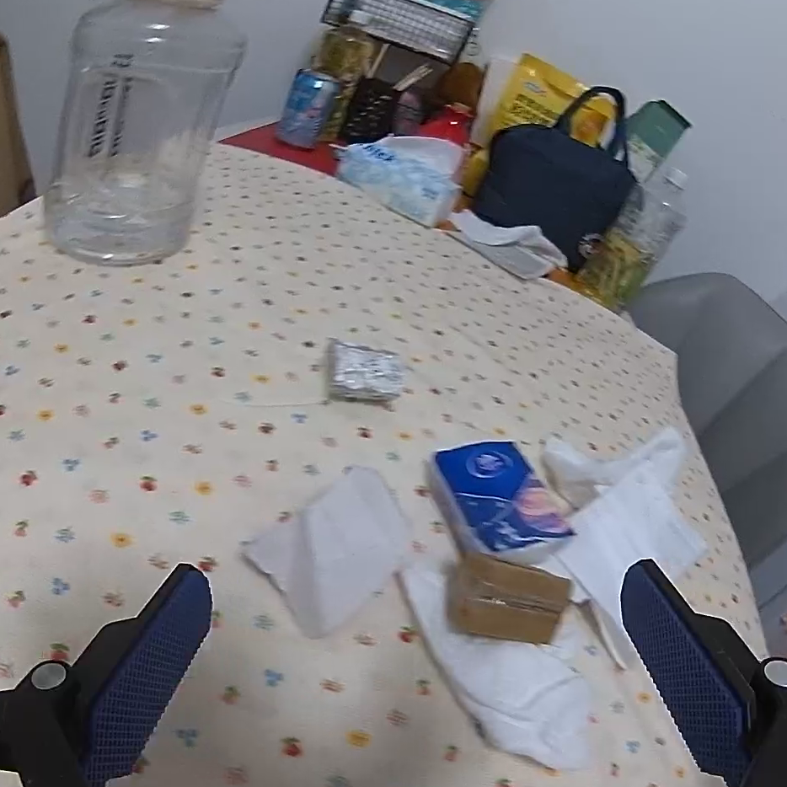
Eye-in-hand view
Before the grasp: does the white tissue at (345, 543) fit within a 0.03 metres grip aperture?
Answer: no
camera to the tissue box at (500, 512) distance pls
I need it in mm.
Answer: 251 millimetres
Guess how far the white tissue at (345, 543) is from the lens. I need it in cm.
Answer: 19.0 centimetres
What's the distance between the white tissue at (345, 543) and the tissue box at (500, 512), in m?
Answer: 0.091 metres
